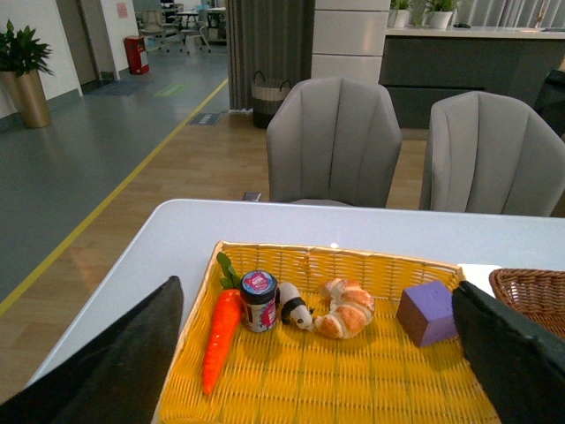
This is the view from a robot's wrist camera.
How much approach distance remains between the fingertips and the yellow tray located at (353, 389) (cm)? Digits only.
18.8
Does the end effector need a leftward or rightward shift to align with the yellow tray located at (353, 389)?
right
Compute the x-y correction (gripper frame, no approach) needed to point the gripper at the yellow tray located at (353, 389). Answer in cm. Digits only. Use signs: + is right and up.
7.9, -32.7
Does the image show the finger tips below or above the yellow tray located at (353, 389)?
above
